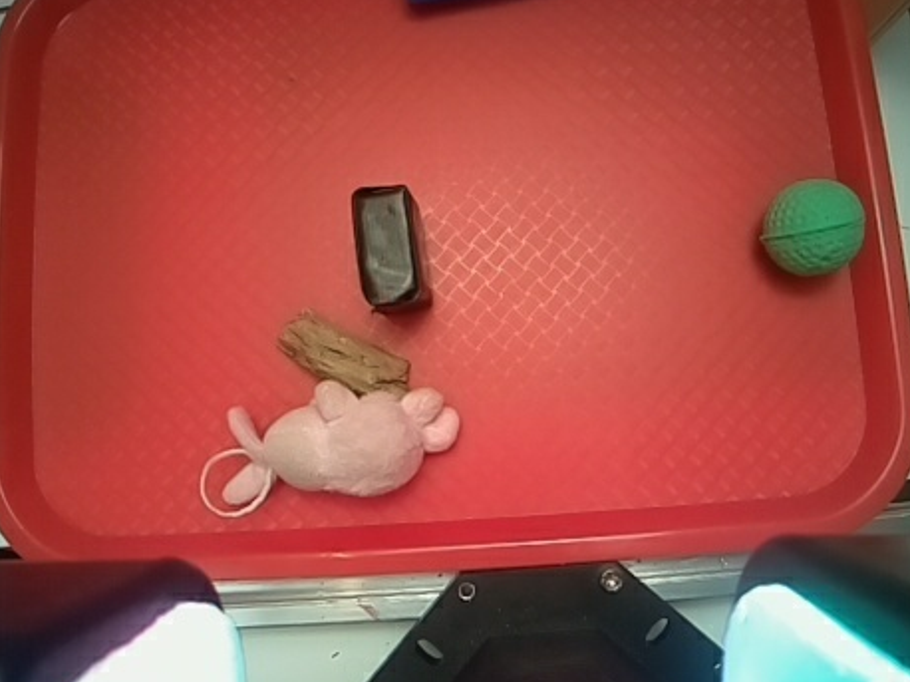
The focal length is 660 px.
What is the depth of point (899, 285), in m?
0.280
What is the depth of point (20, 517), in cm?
28.1
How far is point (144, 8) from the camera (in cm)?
31.5
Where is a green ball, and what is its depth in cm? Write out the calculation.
Location: (813, 229)
Edges: (761, 228), (865, 228)
Size in the image = 865 - 761 = 104 px
Actual size ≈ 4.2 cm
Depth = focal length · actual size / size in the image = 660 · 4.2 / 104 = 26.7 cm
